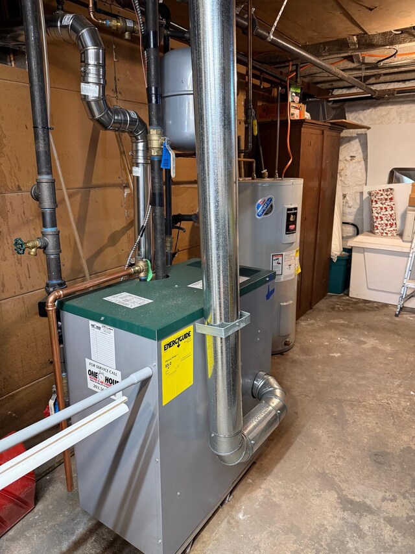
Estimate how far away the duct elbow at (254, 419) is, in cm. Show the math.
Edges: (279, 383), (220, 460)
True size ~ 36.6 cm
Size in pixels = sqrt((279 - 220)**2 + (460 - 383)**2) = 97 px
Focal length ~ 380 px
Depth = focal length * true size / size in pixels = 380 * 36.6 / 97 = 143.4 cm
